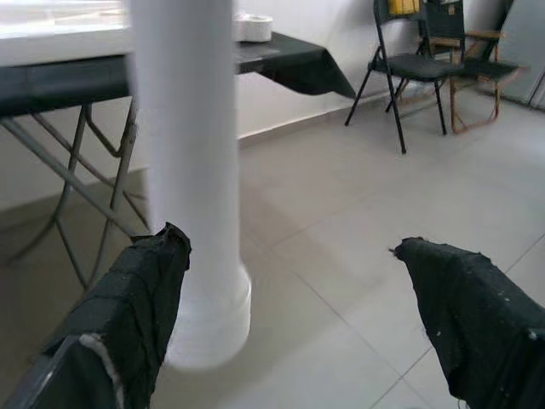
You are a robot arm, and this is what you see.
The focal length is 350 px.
In terms of distance from the camera, does the spot at pixel (x=141, y=297) exceed the spot at pixel (x=72, y=138)? True or false?
=> false
What's the z-distance of the spot at pixel (x=468, y=360) from the camera?
=> 7 cm
Would the spot at pixel (x=330, y=305) be more than 65 cm from the camera in this shot? True or false?
=> true
How far from the camera would you say the spot at pixel (x=398, y=360) is?
=> 94 cm
Range to the spot at pixel (x=165, y=256)?
=> 9 cm
